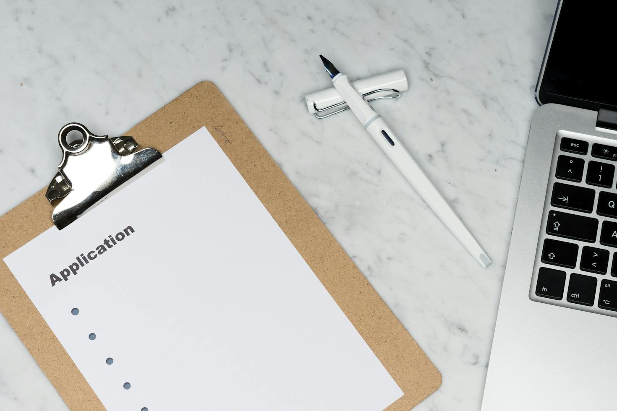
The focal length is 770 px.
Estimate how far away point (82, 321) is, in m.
0.464
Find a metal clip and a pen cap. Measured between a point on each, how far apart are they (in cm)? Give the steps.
Metal clip: pixel (92, 170), depth: about 47.0 cm
Pen cap: pixel (360, 87), depth: about 48.5 cm
Gap across the image: about 17.2 cm
Depth gap = 48.5 - 47.0 = 1.5 cm
Total distance = sqrt(gap across the image^2 + depth gap^2) = sqrt(17.2^2 + 1.5^2) = 17.3 cm
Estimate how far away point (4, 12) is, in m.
0.499
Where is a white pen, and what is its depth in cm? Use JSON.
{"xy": [404, 162], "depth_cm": 47.8}
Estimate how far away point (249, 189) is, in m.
0.478
